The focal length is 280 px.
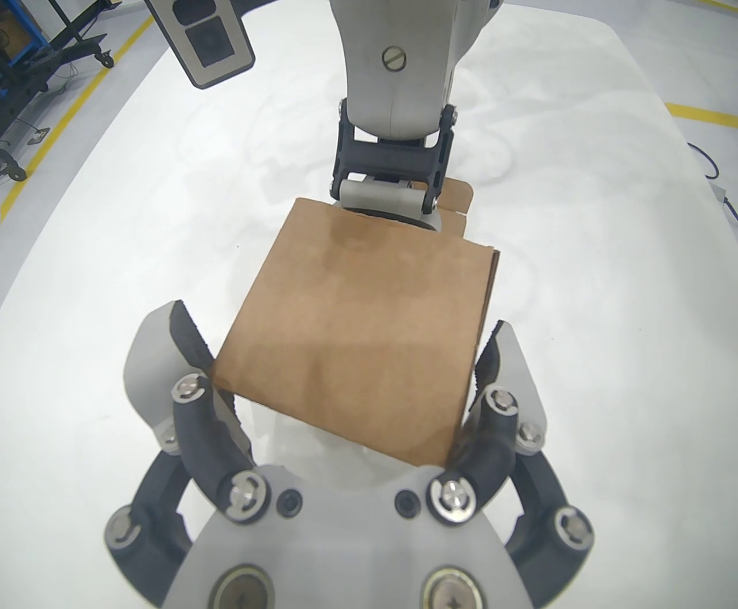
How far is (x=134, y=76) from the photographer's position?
1.479 metres

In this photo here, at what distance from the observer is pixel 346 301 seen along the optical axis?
97 mm

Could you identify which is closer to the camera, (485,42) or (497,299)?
(497,299)

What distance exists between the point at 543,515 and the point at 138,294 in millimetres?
248

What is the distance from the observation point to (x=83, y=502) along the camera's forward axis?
14.3 cm

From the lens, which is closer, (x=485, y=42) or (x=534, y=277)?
(x=534, y=277)

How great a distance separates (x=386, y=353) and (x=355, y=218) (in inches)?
2.14

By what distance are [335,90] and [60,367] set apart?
13.17 inches

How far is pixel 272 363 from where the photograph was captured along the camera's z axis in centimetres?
9.2

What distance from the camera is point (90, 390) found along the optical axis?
16.9cm

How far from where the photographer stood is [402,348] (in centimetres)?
9.6

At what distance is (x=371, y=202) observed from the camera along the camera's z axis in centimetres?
12.0

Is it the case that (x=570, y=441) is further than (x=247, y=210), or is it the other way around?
(x=247, y=210)

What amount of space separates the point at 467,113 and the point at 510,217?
126 mm

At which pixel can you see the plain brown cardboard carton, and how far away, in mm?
[370,278], 100 mm

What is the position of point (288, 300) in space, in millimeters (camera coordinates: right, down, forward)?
(-23, -3, 97)

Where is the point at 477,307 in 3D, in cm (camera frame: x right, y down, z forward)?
(4.6, -0.1, 10.2)

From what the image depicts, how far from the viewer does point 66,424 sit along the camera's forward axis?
0.161 meters
